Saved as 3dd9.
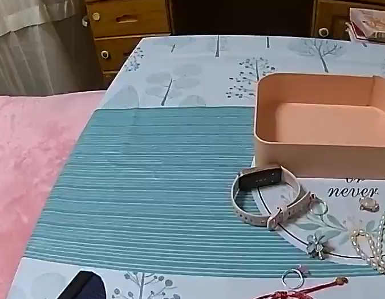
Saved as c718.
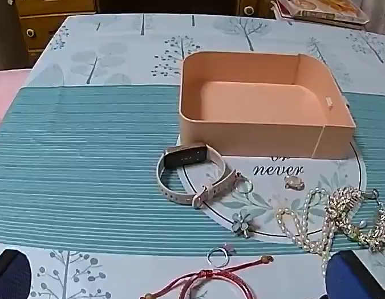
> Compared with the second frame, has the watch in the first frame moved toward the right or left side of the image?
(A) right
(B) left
(A) right
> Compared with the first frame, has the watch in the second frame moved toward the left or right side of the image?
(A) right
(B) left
(B) left
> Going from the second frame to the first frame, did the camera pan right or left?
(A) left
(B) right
(A) left
